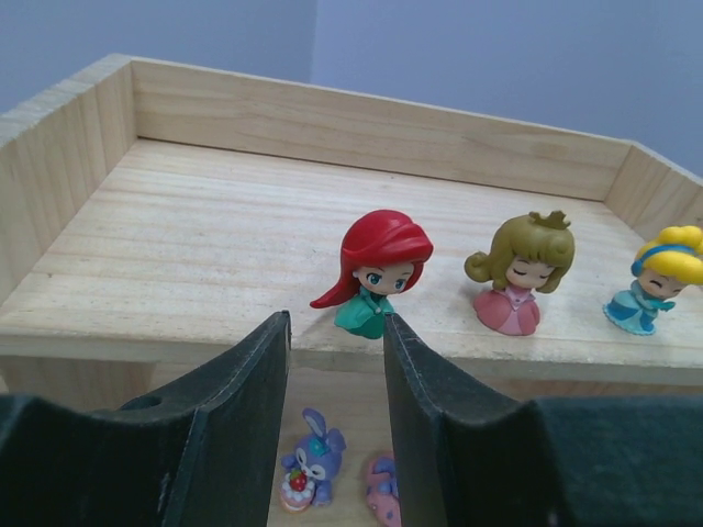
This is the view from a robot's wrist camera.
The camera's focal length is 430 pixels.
Please say whether the red-haired toy lies to the right of the robot's hand. (Y/N)
=> Y
